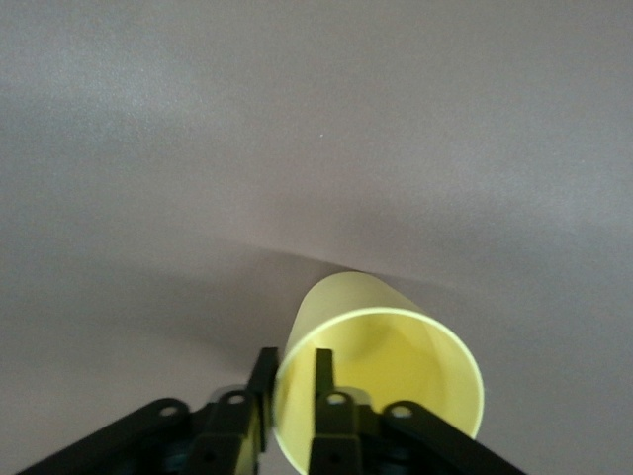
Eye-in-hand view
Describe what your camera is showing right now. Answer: A pale yellow cup sits on a plain grey surface, with two black gripper fingers at its near rim.
Give me the depth of the cup at (396, 361). (Unit: inches) Answer: 7.7 inches.
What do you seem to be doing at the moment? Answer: I seem to be grasping a yellow cup by its rim.
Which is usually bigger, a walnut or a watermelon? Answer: A watermelon is usually much bigger than a walnut.
Guess how far the spot at pixel (284, 269) is from the lens. (Unit: inches) Answer: 8.1 inches.
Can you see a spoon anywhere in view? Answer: No, there is no spoon in view.
